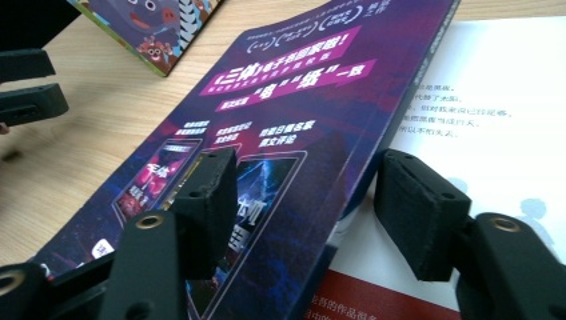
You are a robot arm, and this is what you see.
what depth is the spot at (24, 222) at It's roughly 21.9 centimetres from the lens.
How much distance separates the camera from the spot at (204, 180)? I'd estimate 8.1 centimetres.
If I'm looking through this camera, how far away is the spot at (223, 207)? 8.5 centimetres, roughly.
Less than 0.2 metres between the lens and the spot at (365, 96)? Yes
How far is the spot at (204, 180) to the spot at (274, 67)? It comes to 12.9 centimetres.
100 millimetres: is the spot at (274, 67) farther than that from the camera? Yes
